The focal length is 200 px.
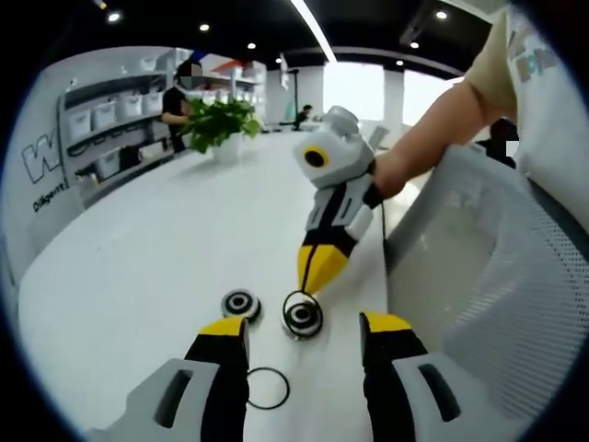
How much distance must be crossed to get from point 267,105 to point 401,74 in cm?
364.3

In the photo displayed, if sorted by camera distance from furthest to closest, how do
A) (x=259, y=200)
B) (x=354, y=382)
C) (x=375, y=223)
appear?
(x=259, y=200), (x=375, y=223), (x=354, y=382)

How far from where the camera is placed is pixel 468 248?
167 millimetres

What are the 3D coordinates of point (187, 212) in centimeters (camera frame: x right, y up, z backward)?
(-27.0, 3.3, -40.5)

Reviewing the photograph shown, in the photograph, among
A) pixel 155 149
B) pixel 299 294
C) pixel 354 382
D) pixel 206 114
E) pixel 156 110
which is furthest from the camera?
pixel 155 149

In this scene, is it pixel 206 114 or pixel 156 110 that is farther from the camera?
pixel 156 110

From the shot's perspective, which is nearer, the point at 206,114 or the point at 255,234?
the point at 255,234

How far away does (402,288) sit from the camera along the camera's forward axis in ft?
0.853

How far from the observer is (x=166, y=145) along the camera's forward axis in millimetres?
2082

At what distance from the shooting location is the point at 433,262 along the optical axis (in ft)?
0.739

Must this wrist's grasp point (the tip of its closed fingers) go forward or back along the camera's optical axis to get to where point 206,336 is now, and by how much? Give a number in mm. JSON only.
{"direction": "back", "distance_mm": 38}

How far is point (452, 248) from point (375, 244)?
0.422ft

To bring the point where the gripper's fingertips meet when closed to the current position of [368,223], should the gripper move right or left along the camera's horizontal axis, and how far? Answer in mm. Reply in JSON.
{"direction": "right", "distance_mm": 59}

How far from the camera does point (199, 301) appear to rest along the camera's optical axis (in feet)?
0.677

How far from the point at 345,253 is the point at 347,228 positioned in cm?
2.3

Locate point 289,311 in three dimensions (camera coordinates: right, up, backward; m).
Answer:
(-0.012, -0.085, -0.182)

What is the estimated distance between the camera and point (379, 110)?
13.256 feet

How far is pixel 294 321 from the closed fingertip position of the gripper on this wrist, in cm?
6.7

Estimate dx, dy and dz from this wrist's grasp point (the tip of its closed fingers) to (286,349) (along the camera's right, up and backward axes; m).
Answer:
(-0.018, -0.061, -0.048)

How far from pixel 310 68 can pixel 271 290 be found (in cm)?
561.1

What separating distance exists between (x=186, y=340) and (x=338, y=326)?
167 mm

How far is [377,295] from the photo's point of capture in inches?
8.52

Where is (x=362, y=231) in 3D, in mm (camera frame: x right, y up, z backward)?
(55, -5, -173)

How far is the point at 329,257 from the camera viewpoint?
0.539 ft

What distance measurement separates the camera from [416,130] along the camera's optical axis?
8.70 inches

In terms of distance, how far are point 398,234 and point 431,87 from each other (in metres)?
5.290

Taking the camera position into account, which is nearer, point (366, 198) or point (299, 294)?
point (366, 198)
